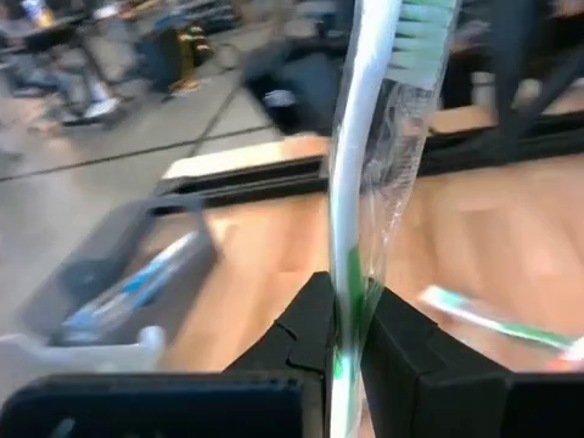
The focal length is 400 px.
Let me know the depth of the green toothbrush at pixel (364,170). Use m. Looks like 0.086 m.
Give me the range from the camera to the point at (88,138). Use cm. Roughly 383.7 cm.
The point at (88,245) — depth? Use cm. Looks like 53.4 cm.
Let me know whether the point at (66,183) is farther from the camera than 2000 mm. Yes.
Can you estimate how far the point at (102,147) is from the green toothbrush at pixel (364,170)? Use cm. Roughly 387.2 cm in a straight line.
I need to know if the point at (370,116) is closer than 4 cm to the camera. No.
